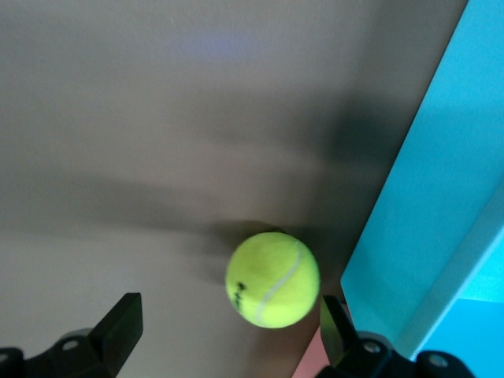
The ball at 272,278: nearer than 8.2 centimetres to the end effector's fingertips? Yes
